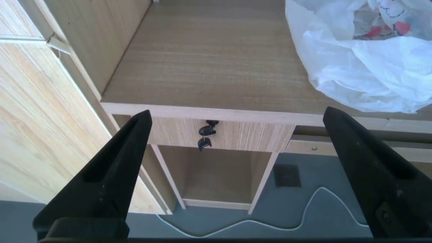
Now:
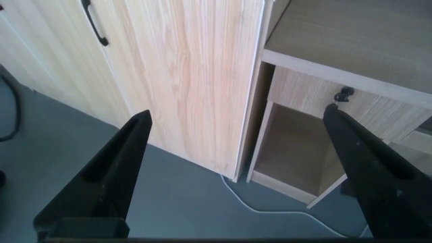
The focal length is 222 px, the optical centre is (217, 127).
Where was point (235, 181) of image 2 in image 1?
[170, 213]
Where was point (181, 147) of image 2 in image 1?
hidden
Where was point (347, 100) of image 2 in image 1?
[214, 131]
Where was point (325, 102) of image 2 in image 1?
[199, 135]
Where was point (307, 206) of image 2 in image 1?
[248, 212]
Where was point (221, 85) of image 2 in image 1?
[83, 143]
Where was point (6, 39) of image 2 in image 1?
out of view
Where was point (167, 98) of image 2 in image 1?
[40, 166]
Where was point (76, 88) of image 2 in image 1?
out of view
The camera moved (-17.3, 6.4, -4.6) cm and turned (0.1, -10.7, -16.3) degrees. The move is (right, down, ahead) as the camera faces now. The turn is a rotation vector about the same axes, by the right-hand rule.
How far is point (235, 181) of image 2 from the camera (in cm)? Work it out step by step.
Same point in image 1: (170, 213)
Lens distortion: small
With the camera's turn undone = (170, 213) rotated by (-0.1, 10.7, 16.3) degrees = (190, 200)
Shift in x = 190 - 235 = -45 px
Pixels from centre = 190 - 217 = -27 px
Depth = (focal length * move right - pixels from centre * move ahead) / shift = (222 * (-17.3) - (-27) * (-4.6)) / (-45) = (-3840.6 - 124.2) / (-45) = -3964.8 / (-45) = 88.1 cm
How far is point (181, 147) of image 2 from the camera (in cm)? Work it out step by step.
Same point in image 1: hidden, so can't triangulate
Depth by eye ≈ 82.7 cm
